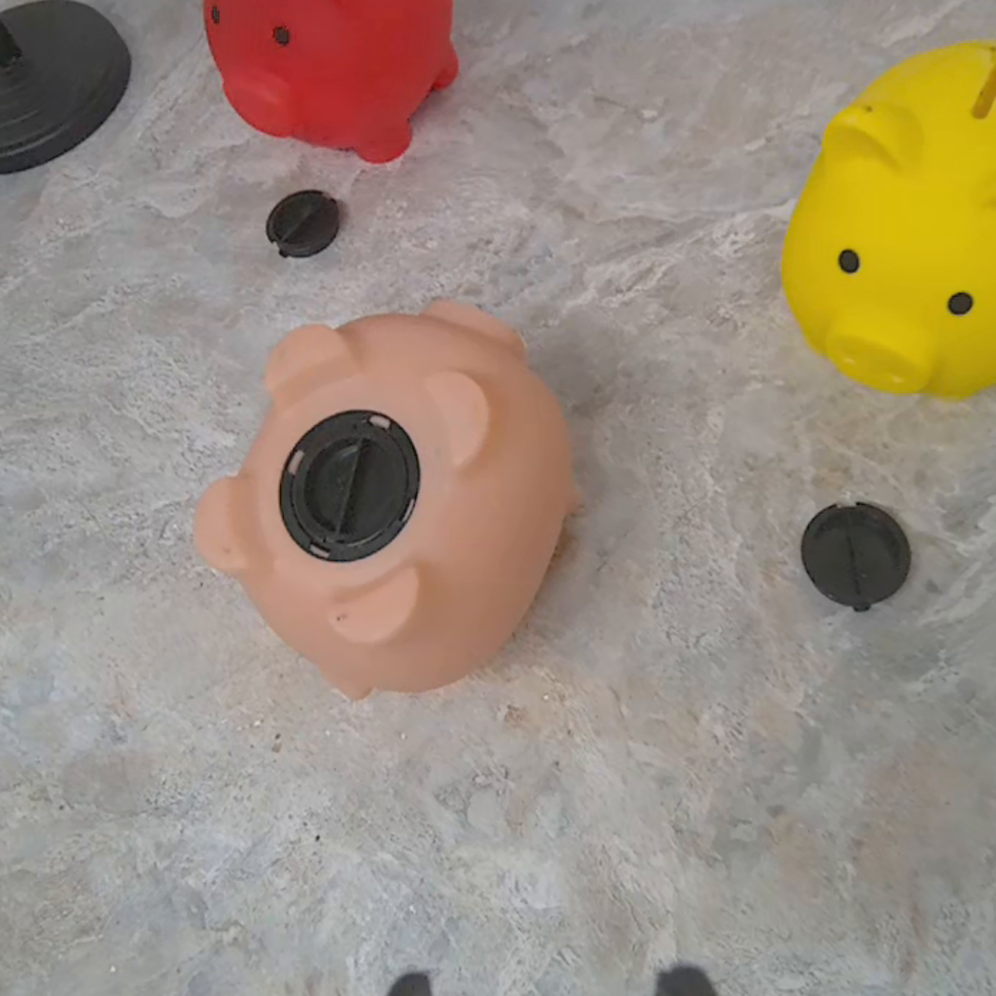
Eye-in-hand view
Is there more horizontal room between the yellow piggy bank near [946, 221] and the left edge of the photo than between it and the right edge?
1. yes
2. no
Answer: 1.
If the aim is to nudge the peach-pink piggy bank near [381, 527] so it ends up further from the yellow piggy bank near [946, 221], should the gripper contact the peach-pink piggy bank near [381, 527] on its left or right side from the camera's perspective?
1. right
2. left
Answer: 1.
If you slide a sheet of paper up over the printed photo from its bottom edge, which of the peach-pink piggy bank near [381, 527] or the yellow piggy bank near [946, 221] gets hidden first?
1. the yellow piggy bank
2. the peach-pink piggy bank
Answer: 2.
